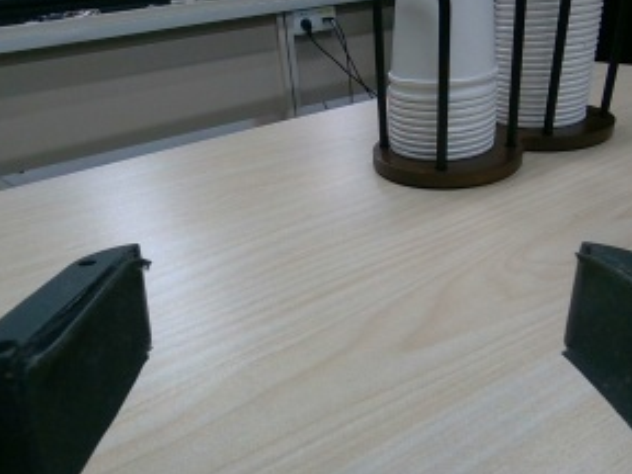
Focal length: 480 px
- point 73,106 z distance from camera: 54 inches
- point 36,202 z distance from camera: 14 inches
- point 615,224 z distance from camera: 10 inches
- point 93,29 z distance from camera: 50 inches
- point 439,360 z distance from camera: 7 inches
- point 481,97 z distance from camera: 12 inches
